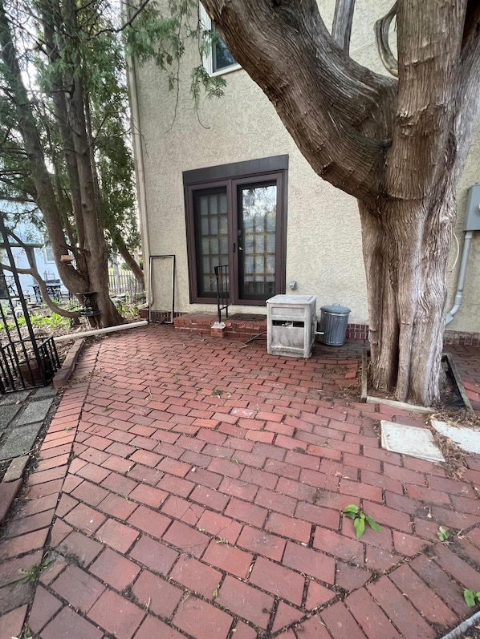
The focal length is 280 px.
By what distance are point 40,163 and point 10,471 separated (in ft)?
14.9

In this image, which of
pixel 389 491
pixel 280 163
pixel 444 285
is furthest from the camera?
pixel 280 163

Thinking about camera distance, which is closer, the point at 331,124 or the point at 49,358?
the point at 331,124

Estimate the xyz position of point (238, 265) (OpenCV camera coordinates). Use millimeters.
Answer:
(-25, -909, 4839)

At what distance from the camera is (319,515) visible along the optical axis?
4.52 ft

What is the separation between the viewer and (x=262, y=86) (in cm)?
182

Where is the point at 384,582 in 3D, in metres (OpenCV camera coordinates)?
(0.56, 1.02, 1.09)

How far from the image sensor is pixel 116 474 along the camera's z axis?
1682 millimetres

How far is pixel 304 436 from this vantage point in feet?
6.47

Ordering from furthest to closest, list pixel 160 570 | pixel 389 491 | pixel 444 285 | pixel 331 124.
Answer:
1. pixel 444 285
2. pixel 331 124
3. pixel 389 491
4. pixel 160 570

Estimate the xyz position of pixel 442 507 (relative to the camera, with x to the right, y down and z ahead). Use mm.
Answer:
(1011, 943, 1416)

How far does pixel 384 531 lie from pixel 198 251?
4702mm

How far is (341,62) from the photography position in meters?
1.87

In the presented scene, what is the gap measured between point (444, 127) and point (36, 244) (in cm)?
598

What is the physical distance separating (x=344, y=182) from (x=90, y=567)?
2542 millimetres

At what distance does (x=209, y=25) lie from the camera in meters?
4.66

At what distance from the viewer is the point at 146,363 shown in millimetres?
3451

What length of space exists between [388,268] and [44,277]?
16.6 m

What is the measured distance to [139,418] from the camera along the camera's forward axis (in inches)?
88.4

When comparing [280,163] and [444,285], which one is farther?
[280,163]

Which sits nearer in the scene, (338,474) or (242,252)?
(338,474)

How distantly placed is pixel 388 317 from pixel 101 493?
2.38 meters

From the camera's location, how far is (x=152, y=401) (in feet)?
8.26
